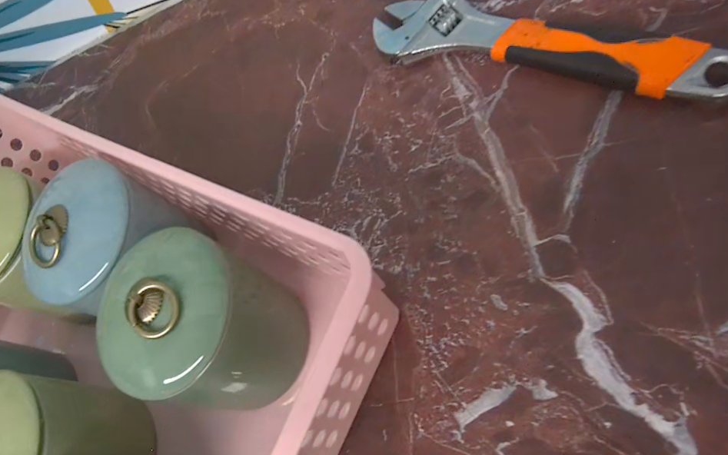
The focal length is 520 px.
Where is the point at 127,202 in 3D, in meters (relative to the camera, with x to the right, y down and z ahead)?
(-0.128, -0.011, 0.280)

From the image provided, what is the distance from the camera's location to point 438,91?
33.1 centimetres

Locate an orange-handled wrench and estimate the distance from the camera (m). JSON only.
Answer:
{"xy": [560, 44], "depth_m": 0.296}

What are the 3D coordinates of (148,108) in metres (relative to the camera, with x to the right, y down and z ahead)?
(-0.176, -0.087, 0.431)

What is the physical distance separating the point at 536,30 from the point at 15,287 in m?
0.336

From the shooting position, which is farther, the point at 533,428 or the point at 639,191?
the point at 639,191

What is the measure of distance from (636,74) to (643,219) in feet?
0.220

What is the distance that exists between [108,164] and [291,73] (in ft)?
0.476

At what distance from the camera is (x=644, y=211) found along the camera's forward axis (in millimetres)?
262

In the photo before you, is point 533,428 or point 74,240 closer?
point 533,428

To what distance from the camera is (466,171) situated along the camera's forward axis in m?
0.306

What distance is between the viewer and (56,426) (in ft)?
0.842

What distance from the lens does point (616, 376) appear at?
23.9 cm

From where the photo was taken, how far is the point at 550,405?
24.4 cm

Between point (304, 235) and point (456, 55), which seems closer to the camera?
point (304, 235)

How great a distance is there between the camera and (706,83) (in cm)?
26.4

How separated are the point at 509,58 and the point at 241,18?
0.217 meters

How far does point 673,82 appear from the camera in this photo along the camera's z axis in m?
0.269
